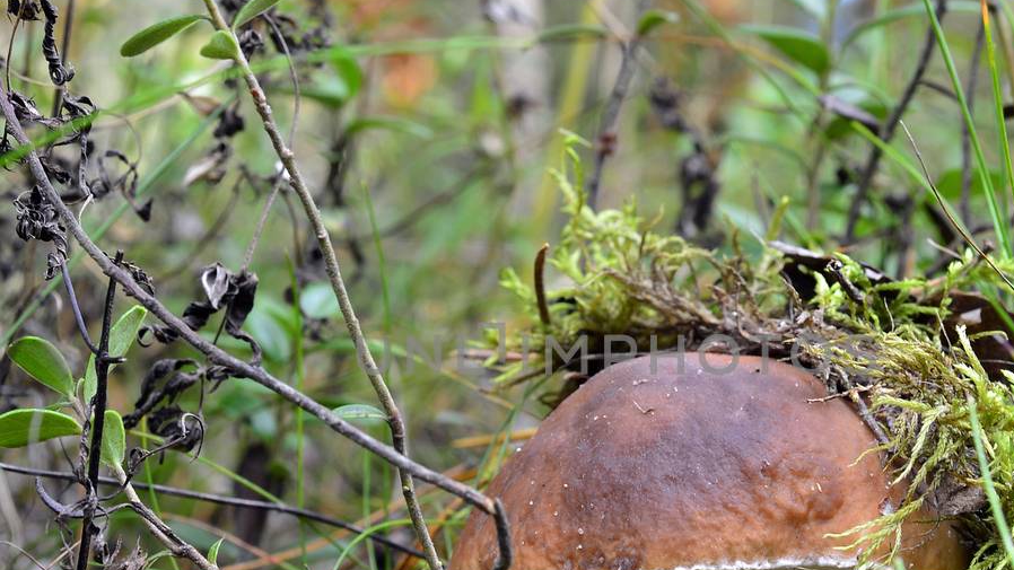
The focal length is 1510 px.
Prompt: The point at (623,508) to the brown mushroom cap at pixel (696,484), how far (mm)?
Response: 11 mm.

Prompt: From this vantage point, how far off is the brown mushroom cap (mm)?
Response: 209 mm.

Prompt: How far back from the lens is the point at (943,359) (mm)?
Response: 229 mm.

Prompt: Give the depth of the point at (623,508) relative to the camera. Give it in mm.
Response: 210 mm.

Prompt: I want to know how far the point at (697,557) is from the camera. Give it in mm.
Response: 205 mm.

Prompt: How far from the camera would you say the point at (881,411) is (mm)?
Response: 226 mm.

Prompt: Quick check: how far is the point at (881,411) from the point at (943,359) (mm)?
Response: 13 mm.

